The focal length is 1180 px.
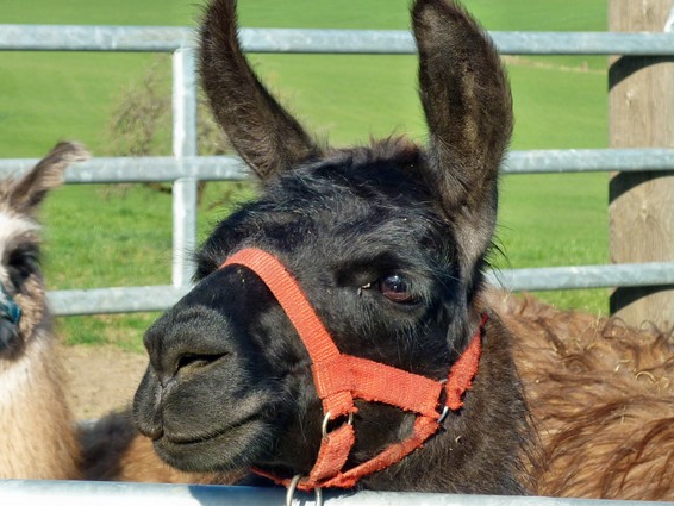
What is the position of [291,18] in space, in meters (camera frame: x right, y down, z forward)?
(-1.42, -7.27, 36.63)

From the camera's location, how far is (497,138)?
2.46 meters

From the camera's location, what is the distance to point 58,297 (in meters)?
4.94

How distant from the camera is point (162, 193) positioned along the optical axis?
740 inches

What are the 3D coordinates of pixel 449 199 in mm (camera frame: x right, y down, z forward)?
(245, -117, 2573)

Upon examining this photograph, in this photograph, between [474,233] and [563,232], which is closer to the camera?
[474,233]

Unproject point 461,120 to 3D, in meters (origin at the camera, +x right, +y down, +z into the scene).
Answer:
(0.26, -0.28, 2.48)

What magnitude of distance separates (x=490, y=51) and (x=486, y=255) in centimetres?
53

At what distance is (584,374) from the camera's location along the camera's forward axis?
3979 mm

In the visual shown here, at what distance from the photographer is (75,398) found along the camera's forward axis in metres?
6.53

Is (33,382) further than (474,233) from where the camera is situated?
Yes

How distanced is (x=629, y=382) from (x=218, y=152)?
8096mm

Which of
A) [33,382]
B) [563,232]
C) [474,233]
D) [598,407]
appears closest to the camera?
[474,233]

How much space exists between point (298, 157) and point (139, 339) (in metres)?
5.18

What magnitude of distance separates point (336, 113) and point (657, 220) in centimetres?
2303

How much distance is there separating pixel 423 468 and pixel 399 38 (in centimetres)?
322

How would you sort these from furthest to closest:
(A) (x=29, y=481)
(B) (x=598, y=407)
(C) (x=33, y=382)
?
(C) (x=33, y=382) → (B) (x=598, y=407) → (A) (x=29, y=481)

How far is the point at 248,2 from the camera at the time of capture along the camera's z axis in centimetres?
3816

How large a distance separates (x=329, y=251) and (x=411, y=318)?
21 centimetres

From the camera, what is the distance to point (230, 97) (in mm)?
2845

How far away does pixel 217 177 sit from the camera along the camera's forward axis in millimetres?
5125

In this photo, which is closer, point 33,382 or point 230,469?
point 230,469

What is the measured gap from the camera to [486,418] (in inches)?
104
